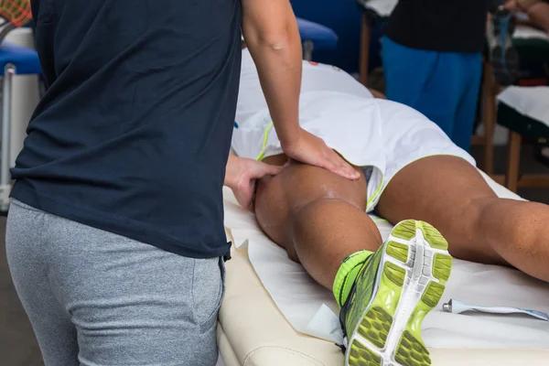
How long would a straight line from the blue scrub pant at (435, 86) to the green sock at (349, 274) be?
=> 1.66 m
